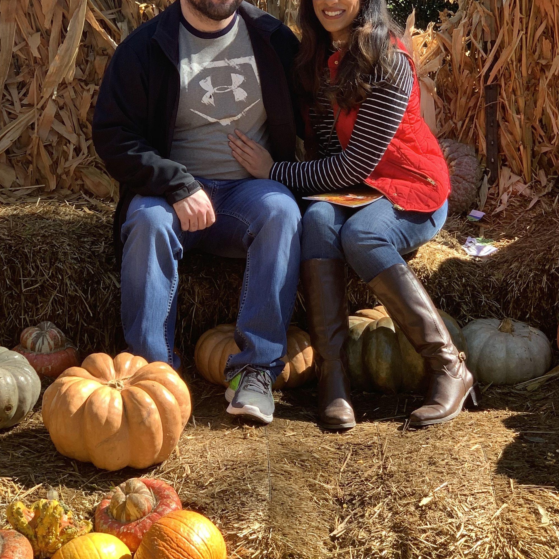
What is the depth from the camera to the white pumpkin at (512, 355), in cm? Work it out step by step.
Edge pixels: (466, 350), (551, 350)
Real span across the line of sight ≈ 32.4 cm
Span in pixels = 551 − 466 = 85 px
Focal length ≈ 1060 px
Depth = focal length × real span / span in pixels = 1060 × 32.4 / 85 = 404.0 cm
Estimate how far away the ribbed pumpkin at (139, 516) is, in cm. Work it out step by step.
Edge pixels: (105, 533), (163, 480)
Real span across the line of sight ≈ 21.9 cm
Span in pixels = √((163 − 105)² + (533 − 480)²) = 79 px
Depth = focal length × real span / span in pixels = 1060 × 21.9 / 79 = 293.8 cm
